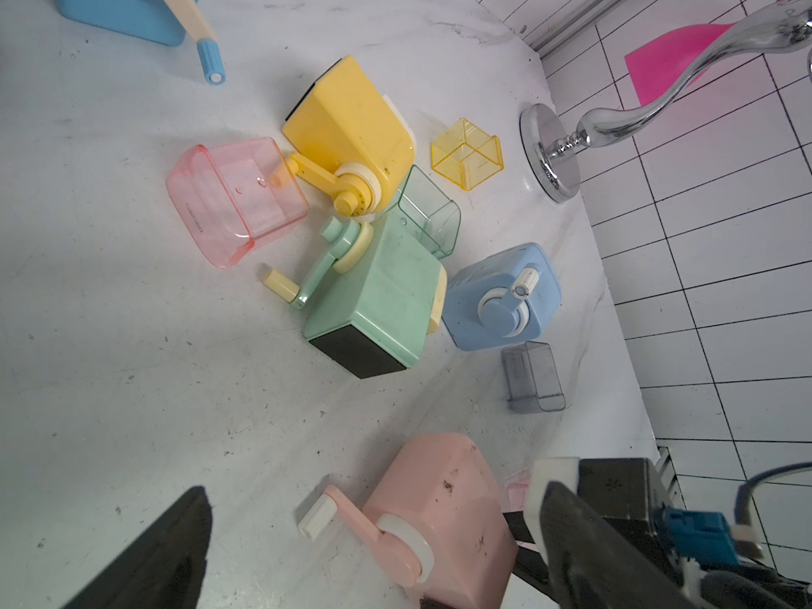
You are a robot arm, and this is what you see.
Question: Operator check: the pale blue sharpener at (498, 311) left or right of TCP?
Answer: Right

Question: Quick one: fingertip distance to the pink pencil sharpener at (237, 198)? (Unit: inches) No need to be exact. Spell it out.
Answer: Six inches

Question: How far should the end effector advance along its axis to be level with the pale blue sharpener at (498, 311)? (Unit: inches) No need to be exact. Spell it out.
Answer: Seven inches

